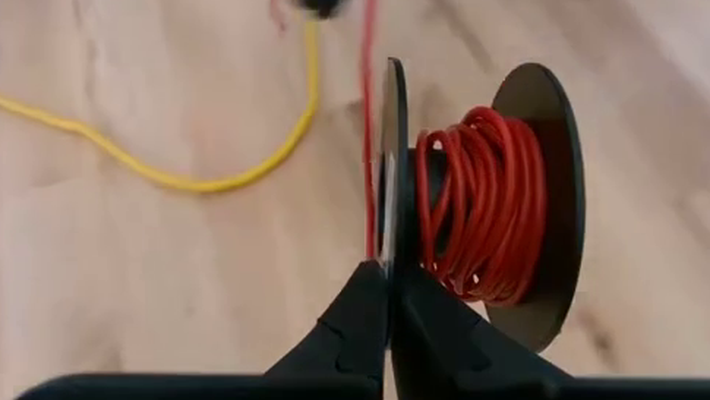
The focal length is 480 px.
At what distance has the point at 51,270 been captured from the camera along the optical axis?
196mm

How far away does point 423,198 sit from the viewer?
0.108 m

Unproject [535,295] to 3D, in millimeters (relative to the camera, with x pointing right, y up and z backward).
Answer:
(41, -22, -108)

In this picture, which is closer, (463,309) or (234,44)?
(463,309)

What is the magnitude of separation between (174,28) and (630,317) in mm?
262

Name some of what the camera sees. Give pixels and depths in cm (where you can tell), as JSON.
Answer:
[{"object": "reddish-orange cord", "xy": [480, 207]}, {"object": "small reel", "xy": [539, 207], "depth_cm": 10.7}]

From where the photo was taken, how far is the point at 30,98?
233 mm

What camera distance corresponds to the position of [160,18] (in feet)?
0.849

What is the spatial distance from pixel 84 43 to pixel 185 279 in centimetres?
14.9

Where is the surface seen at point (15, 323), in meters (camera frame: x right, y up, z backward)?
(-0.136, -0.049, -0.186)

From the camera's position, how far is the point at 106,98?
234 millimetres

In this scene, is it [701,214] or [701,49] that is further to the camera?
[701,49]

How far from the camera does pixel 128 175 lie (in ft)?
0.709

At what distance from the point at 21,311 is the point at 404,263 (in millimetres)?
174

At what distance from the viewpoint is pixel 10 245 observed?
0.656 ft

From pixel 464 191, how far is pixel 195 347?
0.130 m

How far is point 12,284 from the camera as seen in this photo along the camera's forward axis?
7.58 inches
